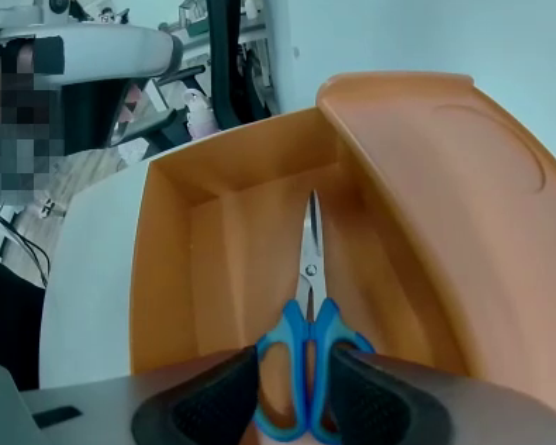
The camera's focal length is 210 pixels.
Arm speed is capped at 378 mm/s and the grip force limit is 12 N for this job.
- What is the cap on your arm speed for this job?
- 378 mm/s
- Let me know the depth of the spot at pixel [201, 310].
- The depth is 148 millimeters.
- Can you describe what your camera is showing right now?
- A pair of scissors with blue handles lies in an orange container on a white surface, with your dark gripper fingers near the handles and some equipment in the background.
- Does the spot at pixel [123, 237] lie farther from the camera than the spot at pixel [415, 214]?
- yep
- Find out if the spot at pixel [403, 106] is farther than 200 millimeters from the camera
- nope
- Can you see whether the spot at pixel [386, 378] or the orange box near [196, 261] is farther from the camera?
- Looks like the orange box near [196, 261].
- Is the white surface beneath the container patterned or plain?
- The white surface is plain, with no visible pattern.
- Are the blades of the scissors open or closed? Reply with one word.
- Closed
